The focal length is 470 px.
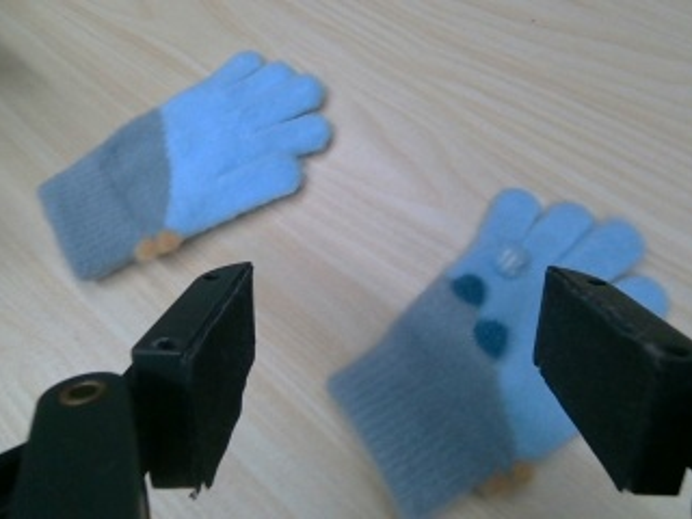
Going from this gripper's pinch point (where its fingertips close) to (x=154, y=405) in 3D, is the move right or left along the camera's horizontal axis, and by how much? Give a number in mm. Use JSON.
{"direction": "left", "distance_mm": 37}

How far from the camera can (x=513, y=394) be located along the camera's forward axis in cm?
16.2

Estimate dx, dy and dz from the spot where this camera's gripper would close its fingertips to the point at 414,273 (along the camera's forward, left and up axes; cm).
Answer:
(8.1, -1.8, 0.1)

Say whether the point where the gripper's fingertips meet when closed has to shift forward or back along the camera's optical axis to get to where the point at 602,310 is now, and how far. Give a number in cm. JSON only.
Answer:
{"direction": "back", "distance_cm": 3.3}

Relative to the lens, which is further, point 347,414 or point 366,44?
point 366,44

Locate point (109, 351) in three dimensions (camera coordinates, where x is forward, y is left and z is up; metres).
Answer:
(0.195, 0.098, -0.038)

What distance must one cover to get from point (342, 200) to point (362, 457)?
106mm

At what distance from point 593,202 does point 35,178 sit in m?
0.261

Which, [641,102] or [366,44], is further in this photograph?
[366,44]

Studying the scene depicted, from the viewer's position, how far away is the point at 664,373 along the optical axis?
0.065 m

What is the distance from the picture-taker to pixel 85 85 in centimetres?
25.2

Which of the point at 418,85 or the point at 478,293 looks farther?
the point at 418,85

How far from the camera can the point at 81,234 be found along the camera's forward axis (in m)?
0.198

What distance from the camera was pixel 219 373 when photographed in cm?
7.9

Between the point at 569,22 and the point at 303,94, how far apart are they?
0.450 ft

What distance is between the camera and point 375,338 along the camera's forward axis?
186 mm

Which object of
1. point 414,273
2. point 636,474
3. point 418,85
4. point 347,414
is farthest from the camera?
point 418,85

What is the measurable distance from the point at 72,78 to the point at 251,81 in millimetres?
106

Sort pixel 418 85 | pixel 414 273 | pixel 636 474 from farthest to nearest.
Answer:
1. pixel 418 85
2. pixel 414 273
3. pixel 636 474

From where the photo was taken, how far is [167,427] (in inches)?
2.69

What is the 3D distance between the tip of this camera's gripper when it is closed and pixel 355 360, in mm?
66

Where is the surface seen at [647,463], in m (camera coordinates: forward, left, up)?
(0.069, -0.045, -0.030)

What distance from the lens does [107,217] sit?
0.201 m

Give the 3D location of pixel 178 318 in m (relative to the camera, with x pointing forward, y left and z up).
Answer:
(0.077, 0.027, -0.010)

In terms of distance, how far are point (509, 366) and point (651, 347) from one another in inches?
3.94

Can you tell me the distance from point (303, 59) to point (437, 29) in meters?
0.070

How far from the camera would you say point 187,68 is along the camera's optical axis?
24.8cm
